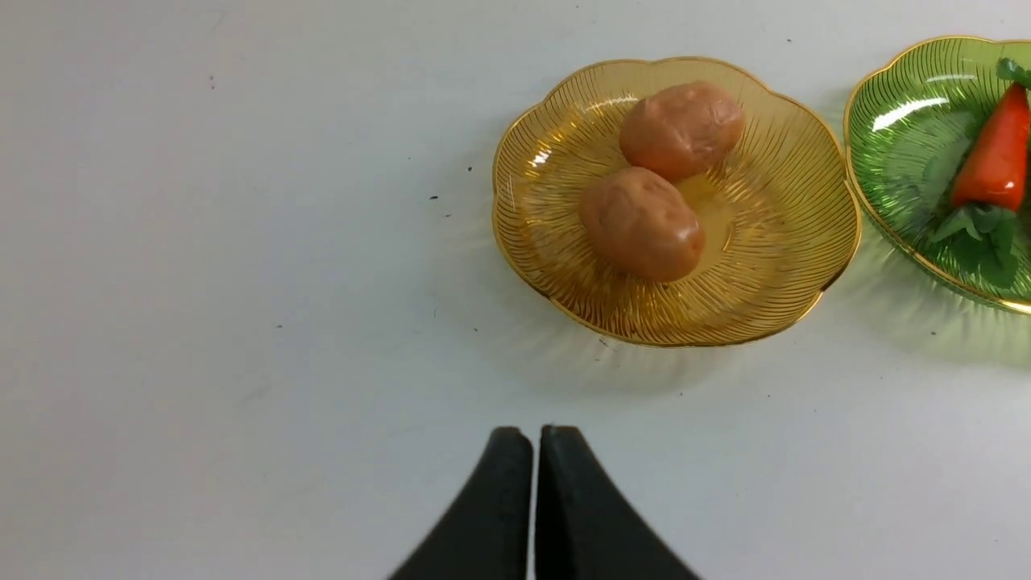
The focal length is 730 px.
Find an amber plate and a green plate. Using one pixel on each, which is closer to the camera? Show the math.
Amber plate: pixel (773, 306), depth ≈ 47.3 cm
Green plate: pixel (894, 162), depth ≈ 54.7 cm
Compare the depths: 47.3 < 54.7
Closer: amber plate
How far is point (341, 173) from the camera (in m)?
0.56
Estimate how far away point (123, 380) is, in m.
0.49
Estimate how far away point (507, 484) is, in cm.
9.4
